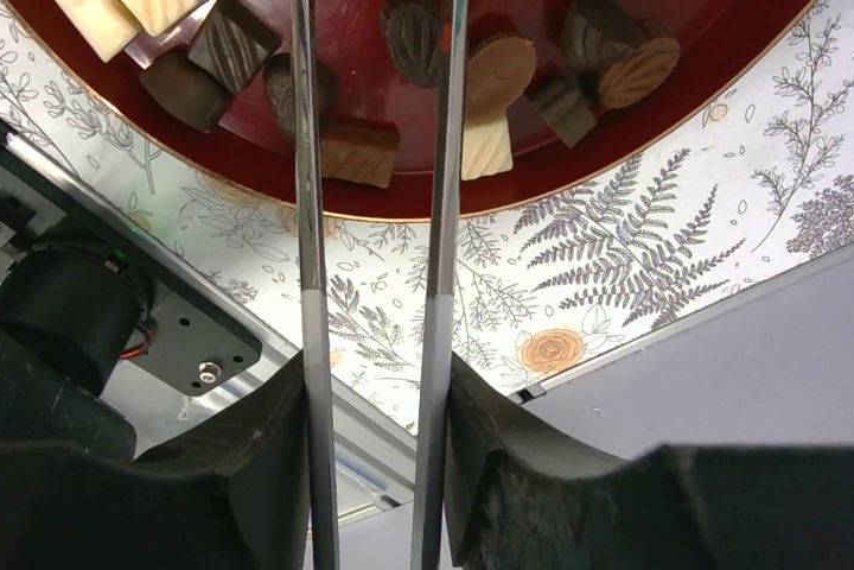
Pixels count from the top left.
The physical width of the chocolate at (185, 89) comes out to 2 cm.
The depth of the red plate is 19 cm.
